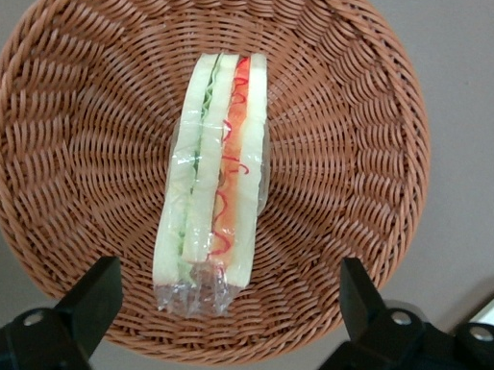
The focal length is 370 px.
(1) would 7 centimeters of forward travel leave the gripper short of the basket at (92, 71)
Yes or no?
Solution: Yes
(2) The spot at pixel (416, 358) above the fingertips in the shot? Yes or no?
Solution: No
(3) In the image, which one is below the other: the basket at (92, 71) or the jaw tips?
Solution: The jaw tips
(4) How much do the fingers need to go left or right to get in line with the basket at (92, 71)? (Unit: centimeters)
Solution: Left: 11.3 centimeters
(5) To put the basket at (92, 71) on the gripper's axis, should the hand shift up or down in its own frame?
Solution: Up
